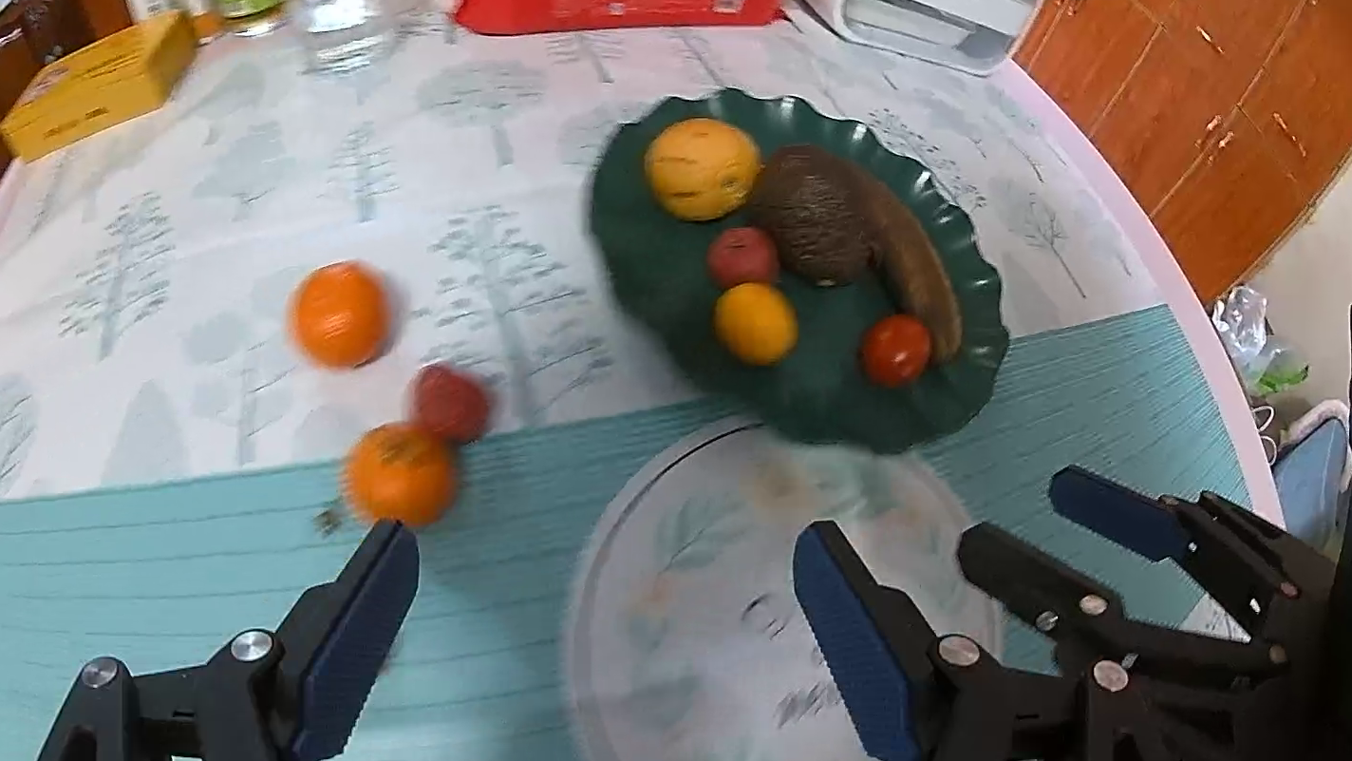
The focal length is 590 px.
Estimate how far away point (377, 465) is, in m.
0.192
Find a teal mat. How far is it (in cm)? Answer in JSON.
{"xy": [127, 589], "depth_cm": 18.1}
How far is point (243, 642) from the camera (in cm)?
7.0
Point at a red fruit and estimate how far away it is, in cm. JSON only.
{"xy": [452, 404], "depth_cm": 21.1}
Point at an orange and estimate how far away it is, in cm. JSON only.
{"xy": [341, 313], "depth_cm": 22.1}
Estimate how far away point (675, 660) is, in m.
0.201
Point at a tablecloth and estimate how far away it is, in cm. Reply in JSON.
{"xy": [222, 190], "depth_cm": 29.1}
